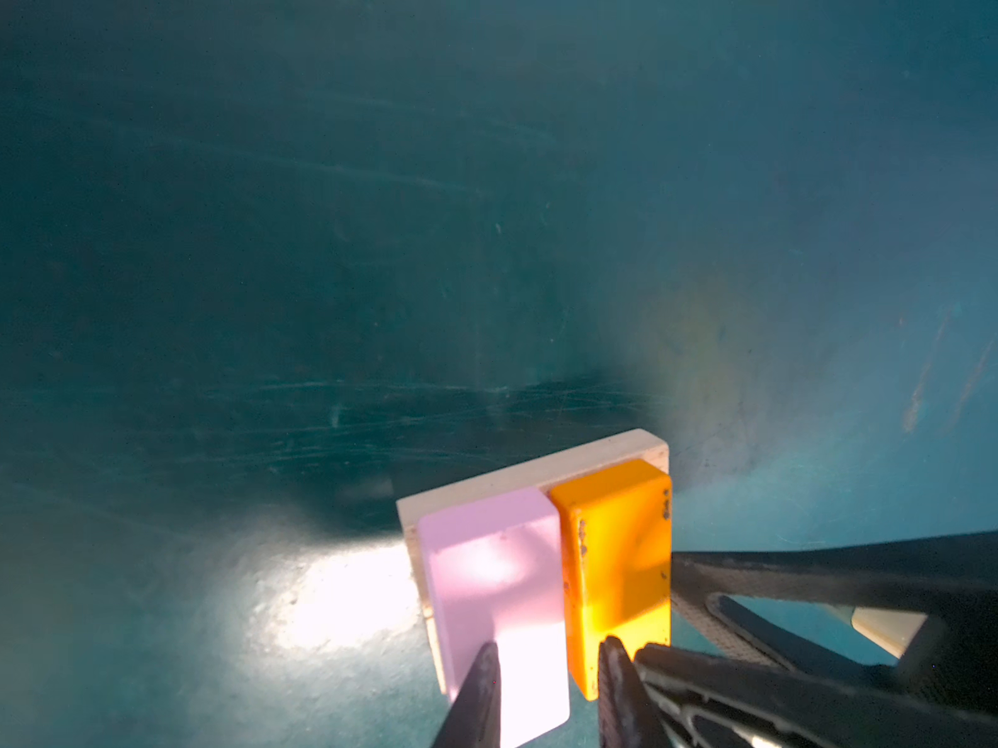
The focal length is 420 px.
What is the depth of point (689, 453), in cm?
14.9
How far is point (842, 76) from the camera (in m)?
0.133
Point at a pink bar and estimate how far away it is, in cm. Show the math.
Pixel: (491, 543)
Edge pixels: (438, 634), (563, 611)
Size in the image = sqrt((563 - 438)**2 + (634 - 611)**2) = 127 px
True size ~ 2.9 cm
Depth = focal length * true size / size in the image = 420 * 2.9 / 127 = 9.6 cm
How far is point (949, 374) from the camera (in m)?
0.209
